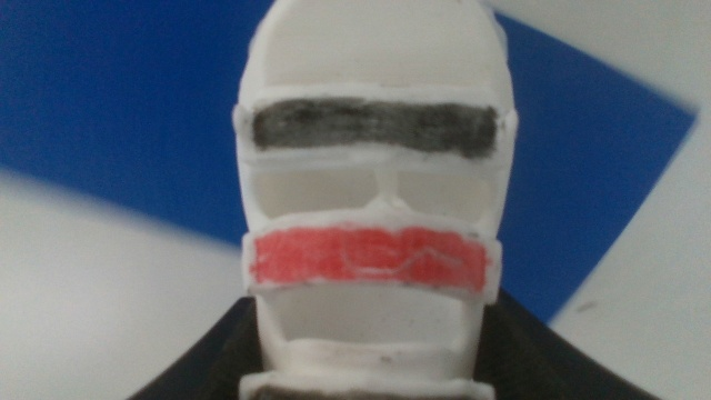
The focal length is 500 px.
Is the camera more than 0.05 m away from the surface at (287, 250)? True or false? True.
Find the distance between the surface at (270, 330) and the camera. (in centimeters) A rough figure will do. 10
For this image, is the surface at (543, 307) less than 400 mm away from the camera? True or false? True.
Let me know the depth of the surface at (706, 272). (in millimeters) 204
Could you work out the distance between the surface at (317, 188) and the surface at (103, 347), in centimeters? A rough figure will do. 12
